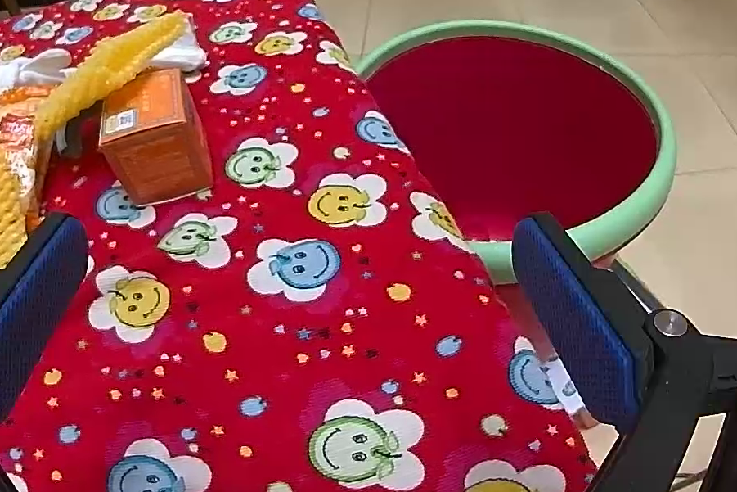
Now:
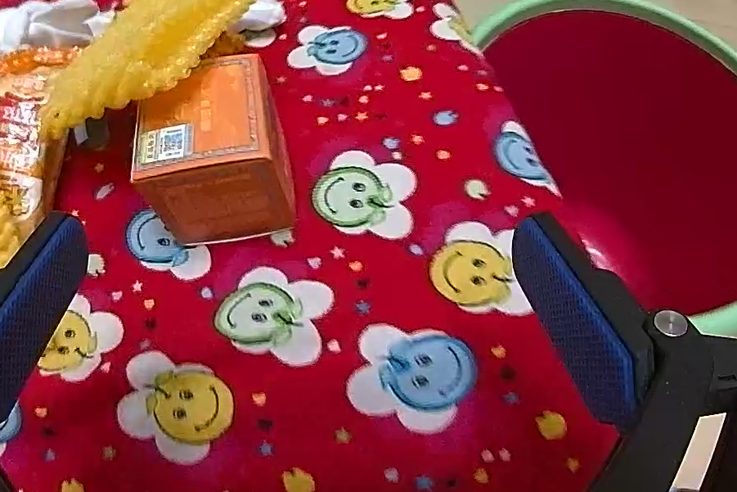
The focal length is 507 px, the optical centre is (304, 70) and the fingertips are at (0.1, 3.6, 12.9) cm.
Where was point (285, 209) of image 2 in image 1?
[204, 172]
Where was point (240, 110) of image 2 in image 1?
[167, 98]
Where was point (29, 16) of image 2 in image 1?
[19, 67]
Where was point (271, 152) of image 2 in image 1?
[187, 121]
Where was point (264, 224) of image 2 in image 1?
[190, 184]
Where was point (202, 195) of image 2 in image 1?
[145, 157]
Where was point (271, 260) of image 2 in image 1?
[197, 209]
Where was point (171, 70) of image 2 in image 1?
[123, 73]
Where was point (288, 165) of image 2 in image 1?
[206, 146]
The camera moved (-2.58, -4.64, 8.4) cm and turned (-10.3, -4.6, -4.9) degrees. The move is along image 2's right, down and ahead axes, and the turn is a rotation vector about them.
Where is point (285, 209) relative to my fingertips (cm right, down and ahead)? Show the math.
In image 1: (204, 172)
Lens distortion: small
Without the rotation = (204, 172) rotated by (10.3, 4.6, 4.9) degrees = (243, 72)
Shift in y = 72 - 209 = -137 px
Pixels from centre = 72 - 70 = 2 px
Depth = (focal length * move down - pixels from centre * move ahead) / shift = (507 * (-4.64) - 2 * 8.4) / (-137) = (-2352.48 - 16.8) / (-137) = -2369.28 / (-137) = 17.3 cm
Right of the camera ≈ -0.7 cm
Down from the camera ≈ 4.9 cm
From the fingertips = (right, down, depth) - fingertips = (-0.7, 4.9, 17.3) - (0.1, 3.6, 12.9) = (-0.8, 1.3, 4.4) cm
Between the fingers? no
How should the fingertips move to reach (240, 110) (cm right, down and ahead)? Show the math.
In image 1: (167, 98)
Lens distortion: small
Without the rotation = (167, 98) rotated by (10.3, 4.6, 4.9) degrees = (211, -3)
Shift in y = -3 - 110 = -113 px
Pixels from centre = -3 - 70 = -73 px
Depth = (focal length * move down - pixels from centre * move ahead) / shift = (507 * (-4.64) - (-73) * 8.4) / (-113) = (-2352.48 - (-613.2)) / (-113) = -1739.28 / (-113) = 15.4 cm
Right of the camera = (x - centre x) * depth / focal length = (240 - 304) * 15.4 / 507 = -1.9 cm
Down from the camera = (y - centre y) * depth / focal length = (110 - 70) * 15.4 / 507 = 1.2 cm
From the fingertips = (right, down, depth) - fingertips = (-1.9, 1.2, 15.4) - (0.1, 3.6, 12.9) = (-2.0, -2.4, 2.5) cm
Between the fingers? no
